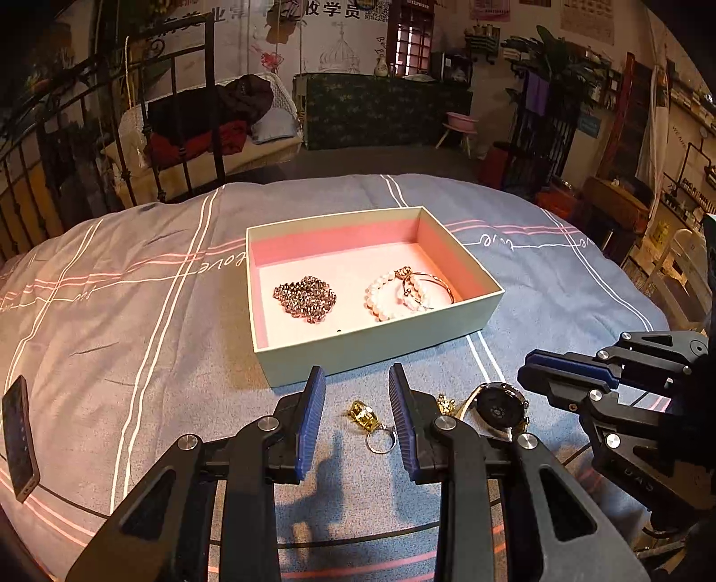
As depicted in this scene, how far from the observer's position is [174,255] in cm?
31.5

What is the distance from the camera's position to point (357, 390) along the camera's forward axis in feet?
0.640

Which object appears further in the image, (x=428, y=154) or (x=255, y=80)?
(x=428, y=154)

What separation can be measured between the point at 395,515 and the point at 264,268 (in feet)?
0.843

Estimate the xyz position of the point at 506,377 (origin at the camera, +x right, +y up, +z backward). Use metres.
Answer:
(0.127, -0.064, -0.205)

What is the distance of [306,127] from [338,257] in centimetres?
230.3

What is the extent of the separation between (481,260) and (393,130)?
8.398ft

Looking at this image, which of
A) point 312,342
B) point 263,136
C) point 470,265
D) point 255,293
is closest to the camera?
point 312,342

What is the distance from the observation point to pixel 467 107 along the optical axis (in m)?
2.351

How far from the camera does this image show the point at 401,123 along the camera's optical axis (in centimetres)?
226.4

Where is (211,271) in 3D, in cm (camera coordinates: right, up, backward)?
(-17.2, 3.6, -29.0)

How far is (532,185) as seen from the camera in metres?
1.776

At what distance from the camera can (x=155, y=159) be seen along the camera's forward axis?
3.253 ft

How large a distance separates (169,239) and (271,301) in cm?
24.3

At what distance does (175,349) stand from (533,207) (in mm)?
616

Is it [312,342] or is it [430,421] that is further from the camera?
[312,342]

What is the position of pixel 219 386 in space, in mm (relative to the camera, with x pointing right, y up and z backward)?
(-107, -65, -187)

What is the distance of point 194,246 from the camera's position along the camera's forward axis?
0.331 m

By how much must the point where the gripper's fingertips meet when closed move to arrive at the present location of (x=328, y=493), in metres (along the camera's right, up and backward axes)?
(-0.018, -0.083, -0.008)

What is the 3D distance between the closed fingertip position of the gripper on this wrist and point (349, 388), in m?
0.071

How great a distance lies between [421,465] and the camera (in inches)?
2.53

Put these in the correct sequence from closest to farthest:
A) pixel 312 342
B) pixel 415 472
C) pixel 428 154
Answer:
pixel 415 472 < pixel 312 342 < pixel 428 154

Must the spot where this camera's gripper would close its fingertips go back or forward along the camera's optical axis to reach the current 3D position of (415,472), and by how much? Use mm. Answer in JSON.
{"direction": "back", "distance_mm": 67}

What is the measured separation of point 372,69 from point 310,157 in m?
1.349

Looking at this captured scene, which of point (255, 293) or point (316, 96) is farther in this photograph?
point (316, 96)

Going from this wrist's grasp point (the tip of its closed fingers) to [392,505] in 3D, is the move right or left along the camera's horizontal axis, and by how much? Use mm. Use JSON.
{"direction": "right", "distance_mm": 21}

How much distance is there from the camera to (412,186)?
0.447 metres
